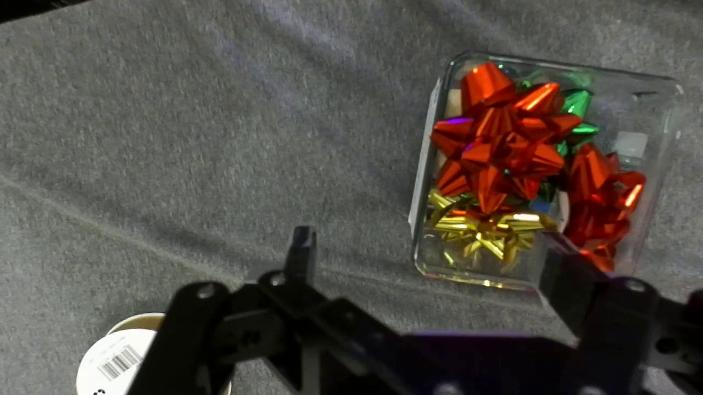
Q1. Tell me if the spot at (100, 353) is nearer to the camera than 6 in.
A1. no

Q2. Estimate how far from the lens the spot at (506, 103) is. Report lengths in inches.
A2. 6.1 in

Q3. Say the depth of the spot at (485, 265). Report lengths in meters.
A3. 0.191 m

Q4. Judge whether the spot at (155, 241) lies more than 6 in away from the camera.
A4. yes

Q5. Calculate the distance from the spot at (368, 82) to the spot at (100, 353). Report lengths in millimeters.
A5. 248 mm

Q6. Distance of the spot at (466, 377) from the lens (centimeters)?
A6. 7.5 cm

